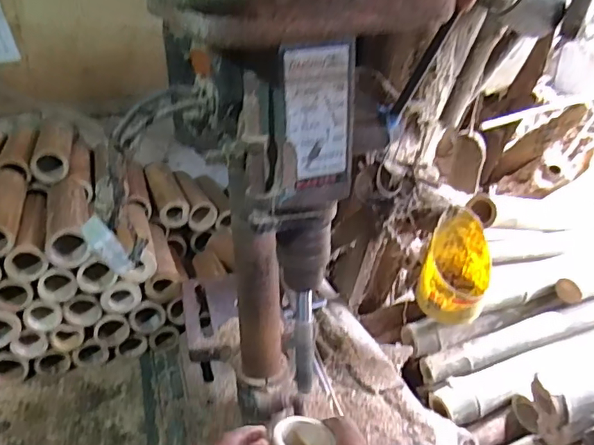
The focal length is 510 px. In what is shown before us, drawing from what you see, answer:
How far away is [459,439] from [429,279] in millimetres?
208

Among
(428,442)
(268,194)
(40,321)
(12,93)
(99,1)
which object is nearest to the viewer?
(268,194)

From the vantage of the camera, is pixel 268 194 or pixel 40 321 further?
pixel 40 321

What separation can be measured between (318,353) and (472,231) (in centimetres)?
28.3

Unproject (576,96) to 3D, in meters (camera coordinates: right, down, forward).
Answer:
(0.971, -0.438, 1.828)

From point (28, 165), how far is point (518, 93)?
45.97 inches

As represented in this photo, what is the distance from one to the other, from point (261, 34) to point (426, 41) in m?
0.601

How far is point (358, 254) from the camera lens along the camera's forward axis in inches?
33.47

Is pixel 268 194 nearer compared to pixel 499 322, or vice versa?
pixel 268 194

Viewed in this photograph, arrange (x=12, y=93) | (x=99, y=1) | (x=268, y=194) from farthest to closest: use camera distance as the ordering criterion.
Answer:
1. (x=12, y=93)
2. (x=99, y=1)
3. (x=268, y=194)

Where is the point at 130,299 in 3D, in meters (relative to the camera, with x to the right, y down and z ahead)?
(-0.245, 0.113, 0.736)

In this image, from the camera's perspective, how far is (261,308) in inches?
21.02

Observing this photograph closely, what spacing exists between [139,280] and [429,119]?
1.743 ft

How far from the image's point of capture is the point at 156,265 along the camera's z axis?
0.737 metres

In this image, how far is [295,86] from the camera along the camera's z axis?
11.95 inches

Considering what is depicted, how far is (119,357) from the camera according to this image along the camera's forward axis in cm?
78.5

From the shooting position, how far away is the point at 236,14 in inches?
9.38

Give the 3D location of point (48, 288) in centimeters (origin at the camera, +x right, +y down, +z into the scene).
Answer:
(-34.6, 9.2, 69.5)

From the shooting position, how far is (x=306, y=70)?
0.301 metres

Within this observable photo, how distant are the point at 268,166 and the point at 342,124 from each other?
0.057 metres

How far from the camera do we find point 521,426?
813 millimetres

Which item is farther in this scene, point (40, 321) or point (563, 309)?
point (563, 309)

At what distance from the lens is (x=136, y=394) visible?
72.8cm
